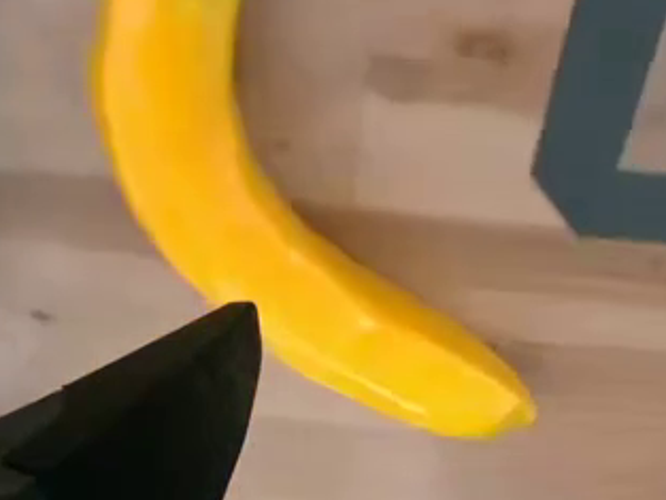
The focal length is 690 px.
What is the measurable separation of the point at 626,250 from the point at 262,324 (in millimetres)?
117

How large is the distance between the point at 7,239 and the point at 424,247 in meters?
0.121

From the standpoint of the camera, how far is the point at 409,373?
7.83 inches

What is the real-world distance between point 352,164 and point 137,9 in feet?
0.239

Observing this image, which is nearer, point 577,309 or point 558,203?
point 558,203

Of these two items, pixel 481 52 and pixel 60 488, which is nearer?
pixel 60 488

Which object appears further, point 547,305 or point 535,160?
point 547,305

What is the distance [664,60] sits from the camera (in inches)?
6.84

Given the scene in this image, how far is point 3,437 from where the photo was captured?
0.070m

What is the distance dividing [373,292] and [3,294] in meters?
0.115

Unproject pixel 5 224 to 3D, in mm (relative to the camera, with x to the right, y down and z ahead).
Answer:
(-92, -8, 210)

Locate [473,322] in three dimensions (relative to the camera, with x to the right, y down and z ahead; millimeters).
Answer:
(48, 24, 230)

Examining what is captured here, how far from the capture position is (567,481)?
281 millimetres

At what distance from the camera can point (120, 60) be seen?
149mm

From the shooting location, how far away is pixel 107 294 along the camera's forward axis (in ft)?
0.738

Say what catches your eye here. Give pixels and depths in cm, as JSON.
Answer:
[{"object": "banana", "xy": [237, 188], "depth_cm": 16.5}]

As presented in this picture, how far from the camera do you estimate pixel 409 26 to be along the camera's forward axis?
0.563 ft

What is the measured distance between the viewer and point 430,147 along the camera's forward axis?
191mm
